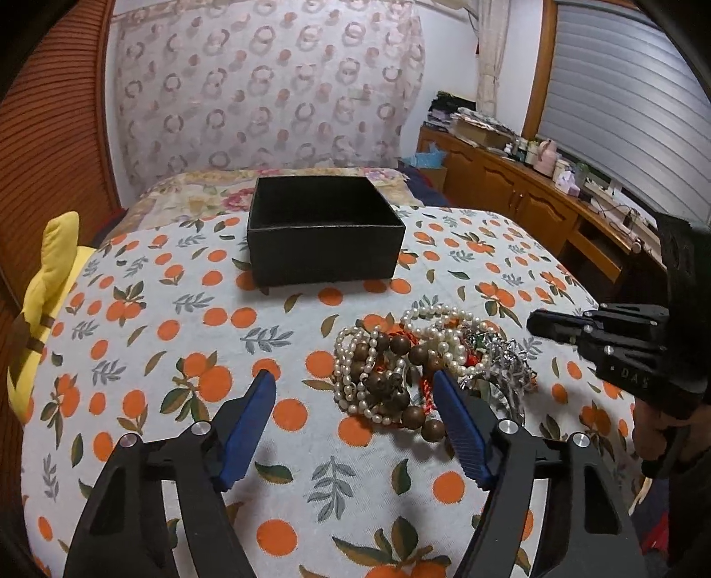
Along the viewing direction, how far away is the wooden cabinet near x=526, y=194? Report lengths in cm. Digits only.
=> 121.3
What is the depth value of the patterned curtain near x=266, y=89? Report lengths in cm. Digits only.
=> 140.1
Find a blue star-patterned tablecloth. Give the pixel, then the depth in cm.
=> no blue star-patterned tablecloth in this image
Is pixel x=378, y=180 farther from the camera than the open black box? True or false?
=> true
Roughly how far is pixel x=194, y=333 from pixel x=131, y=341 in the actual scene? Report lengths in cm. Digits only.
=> 6.1
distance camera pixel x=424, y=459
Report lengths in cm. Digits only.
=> 14.1
